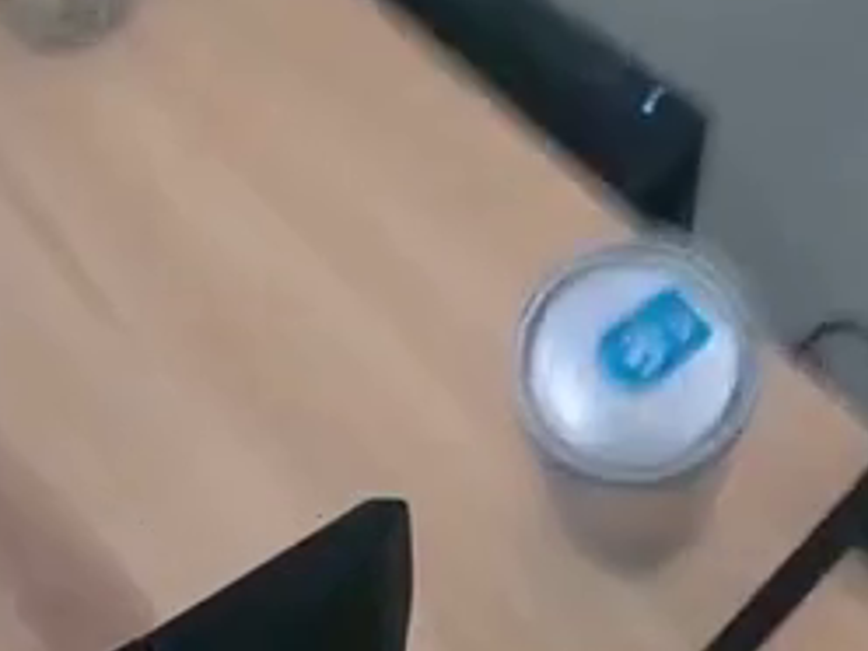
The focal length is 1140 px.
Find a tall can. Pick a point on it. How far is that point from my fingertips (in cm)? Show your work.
Where the fingertips would meet: at (702, 536), depth ≈ 10.9 cm
Tall can: at (638, 341), depth ≈ 23.3 cm
Forward = object depth - fingertip depth = 23.3 - 10.9 = 12.4 cm
Right of the fingertips ≈ -0.1 cm
Down from the fingertips ≈ -1.9 cm
Total distance = √(forward² + right² + down²) = √(12.4² + (-0.1)² + (-1.9)²) = 12.5 cm
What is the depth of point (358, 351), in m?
0.377
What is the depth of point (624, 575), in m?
0.351
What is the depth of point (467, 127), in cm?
40.2
